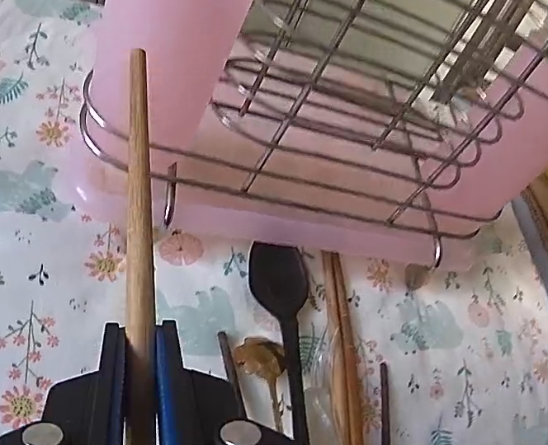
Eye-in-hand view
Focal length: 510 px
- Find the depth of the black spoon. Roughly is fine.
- Roughly 11 in.
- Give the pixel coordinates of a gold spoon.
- x=257, y=356
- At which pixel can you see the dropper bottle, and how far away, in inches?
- This image doesn't seem to have a dropper bottle in it.
